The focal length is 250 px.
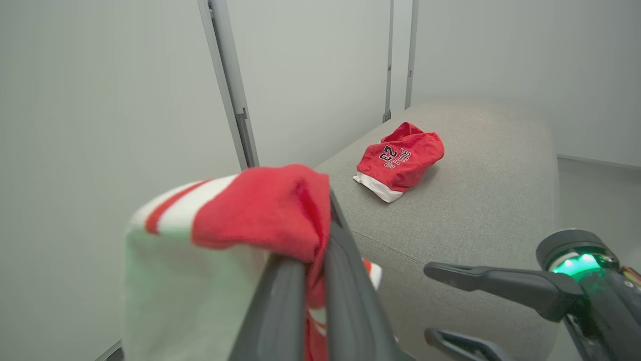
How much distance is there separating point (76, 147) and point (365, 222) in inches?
22.27

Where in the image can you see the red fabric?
[266,205]

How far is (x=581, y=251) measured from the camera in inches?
5.81

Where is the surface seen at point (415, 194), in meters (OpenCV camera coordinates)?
(0.193, 0.044, 0.494)

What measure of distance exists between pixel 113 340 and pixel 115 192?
14.92 inches

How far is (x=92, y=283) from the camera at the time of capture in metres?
0.51

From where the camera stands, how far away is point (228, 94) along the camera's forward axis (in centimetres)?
67.9

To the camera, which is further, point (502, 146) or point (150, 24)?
point (502, 146)

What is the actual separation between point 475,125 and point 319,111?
1.871 ft

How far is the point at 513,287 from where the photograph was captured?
0.437ft

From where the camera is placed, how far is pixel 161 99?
0.55 m

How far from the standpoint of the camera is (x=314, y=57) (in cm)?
90.9

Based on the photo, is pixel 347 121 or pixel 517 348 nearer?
pixel 517 348

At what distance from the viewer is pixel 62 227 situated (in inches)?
17.68

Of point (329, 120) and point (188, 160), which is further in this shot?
point (329, 120)

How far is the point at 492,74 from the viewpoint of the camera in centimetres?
116.1

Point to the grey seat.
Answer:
[481, 200]

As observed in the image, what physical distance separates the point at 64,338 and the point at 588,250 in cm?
85.0

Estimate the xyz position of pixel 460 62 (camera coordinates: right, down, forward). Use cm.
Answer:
(71.0, -55.7, 122.2)
